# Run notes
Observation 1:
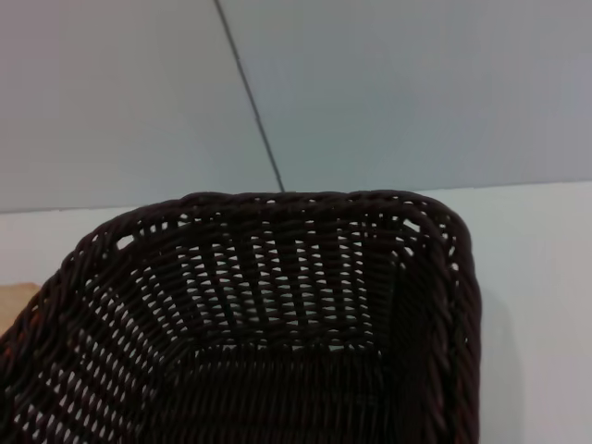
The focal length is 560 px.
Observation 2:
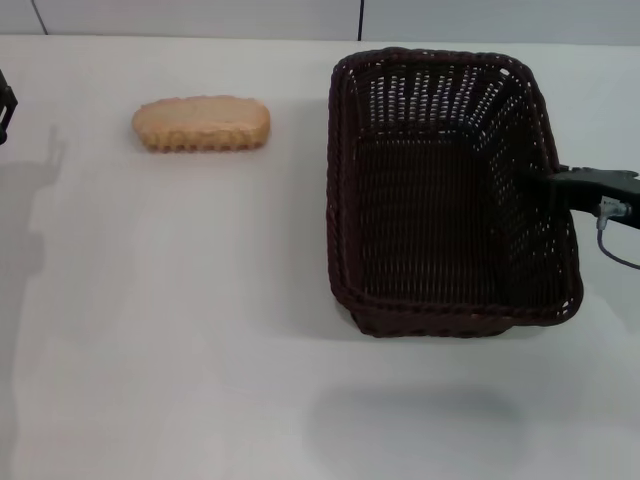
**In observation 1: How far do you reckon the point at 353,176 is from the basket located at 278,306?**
Straight line: 12.8 centimeters.

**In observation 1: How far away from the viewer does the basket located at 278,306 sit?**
Maybe 39.6 centimeters.

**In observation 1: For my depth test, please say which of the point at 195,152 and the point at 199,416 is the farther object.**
Looks like the point at 195,152.

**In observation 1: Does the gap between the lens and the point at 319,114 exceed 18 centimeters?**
yes

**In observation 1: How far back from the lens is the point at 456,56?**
36.9 centimeters.

